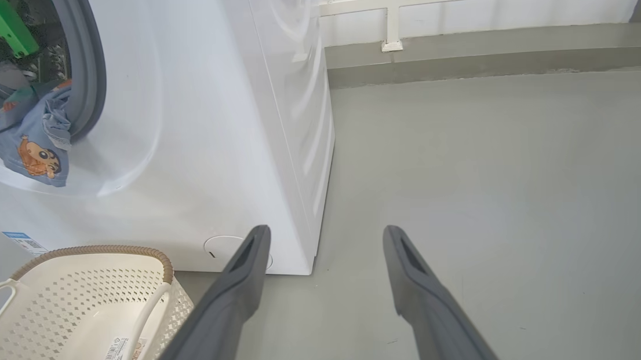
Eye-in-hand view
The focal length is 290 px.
Tell me the distance from the viewpoint to the spot at (154, 92). Measure in inches. Round it.
~10 inches
What's the z-distance of the washing machine @ (225, 124) from the camera (inches)? Round it.
~10 inches
Say which is nearer to the lens: the basket @ (98, 250) or the spot at (499, 157).
the basket @ (98, 250)
How far does the camera sit from the spot at (456, 173) (inches)? Round it.
~22 inches
i need the depth for the spot at (77, 297)
Measure in inches. Round it.
~18 inches
Could you figure out which of the spot at (277, 66) and the spot at (105, 320) is farther away?
the spot at (105, 320)
From where this photo was taken, how far away is the spot at (608, 16) (inches)? Round it.
~34 inches
